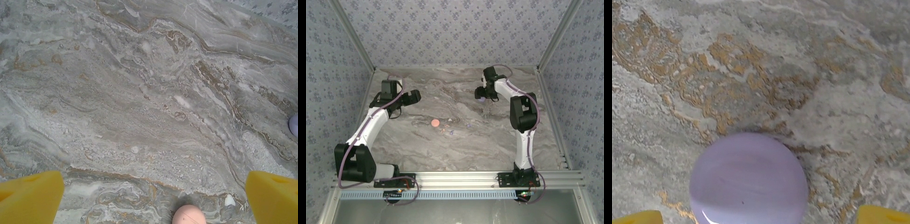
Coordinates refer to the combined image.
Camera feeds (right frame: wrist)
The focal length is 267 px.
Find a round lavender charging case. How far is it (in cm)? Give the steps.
Pixel: (749, 190)
Opposite edges: (690, 192), (808, 192)
Size in pixels = 808 − 690 = 118 px
Actual size ≈ 5.1 cm
Distance = focal length × actual size ÷ size in pixels = 267 × 5.1 ÷ 118 = 11.5 cm
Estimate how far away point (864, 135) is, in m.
0.114
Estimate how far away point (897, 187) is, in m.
0.114
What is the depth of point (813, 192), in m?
0.119
